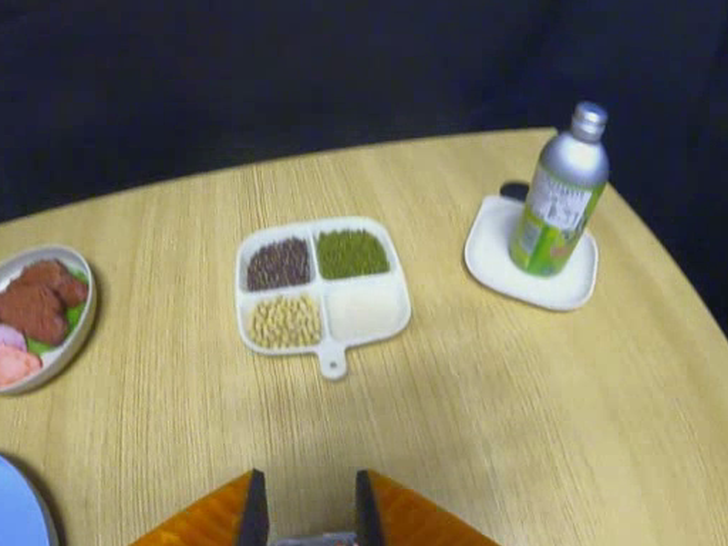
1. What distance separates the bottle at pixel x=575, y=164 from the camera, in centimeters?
29.6 centimeters
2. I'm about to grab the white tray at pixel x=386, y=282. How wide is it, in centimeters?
15.6 centimeters
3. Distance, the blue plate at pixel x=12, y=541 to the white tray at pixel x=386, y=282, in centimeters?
44.0 centimeters
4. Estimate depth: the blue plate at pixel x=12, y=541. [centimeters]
28.4 centimeters
